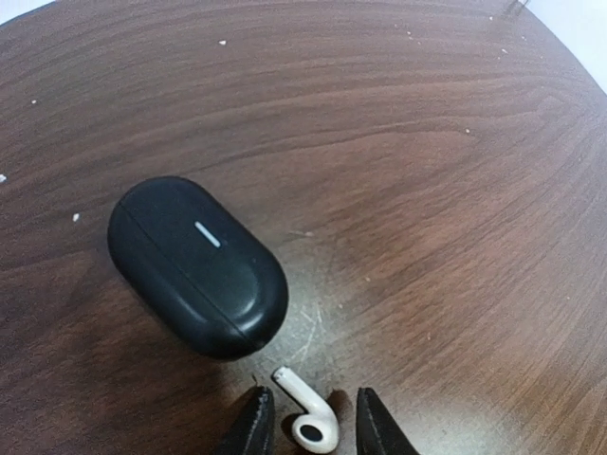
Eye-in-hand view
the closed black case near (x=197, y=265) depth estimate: 9 cm
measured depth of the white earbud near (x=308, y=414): 9 cm
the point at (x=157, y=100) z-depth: 13 cm
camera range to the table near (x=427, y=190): 15 cm
